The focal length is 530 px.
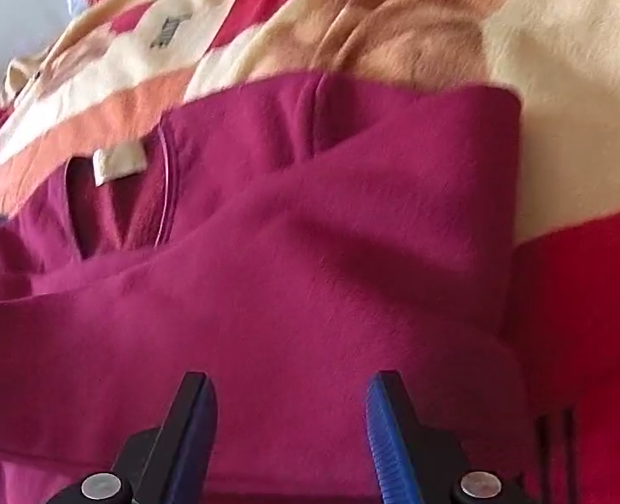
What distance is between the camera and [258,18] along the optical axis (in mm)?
329

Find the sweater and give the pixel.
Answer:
[292,294]

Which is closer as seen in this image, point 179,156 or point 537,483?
point 537,483

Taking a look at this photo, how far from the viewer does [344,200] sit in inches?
7.36

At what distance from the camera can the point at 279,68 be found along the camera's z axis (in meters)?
0.260

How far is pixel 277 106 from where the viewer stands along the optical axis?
0.238 metres

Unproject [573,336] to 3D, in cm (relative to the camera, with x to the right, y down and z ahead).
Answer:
(8.7, 2.8, 15.6)

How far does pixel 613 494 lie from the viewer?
0.411 ft

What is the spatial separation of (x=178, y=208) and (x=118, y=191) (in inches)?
2.19

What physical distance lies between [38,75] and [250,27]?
344 millimetres

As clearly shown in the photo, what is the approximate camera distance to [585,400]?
0.146 m

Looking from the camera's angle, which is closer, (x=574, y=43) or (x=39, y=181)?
(x=574, y=43)

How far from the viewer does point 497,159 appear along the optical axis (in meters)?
0.166

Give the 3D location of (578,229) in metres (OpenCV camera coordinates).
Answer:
(0.095, -0.008, 0.169)

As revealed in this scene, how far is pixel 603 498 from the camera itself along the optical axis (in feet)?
0.414

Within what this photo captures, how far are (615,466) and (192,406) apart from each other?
124 millimetres

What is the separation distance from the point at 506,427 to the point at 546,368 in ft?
0.113

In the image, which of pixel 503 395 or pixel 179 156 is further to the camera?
pixel 179 156
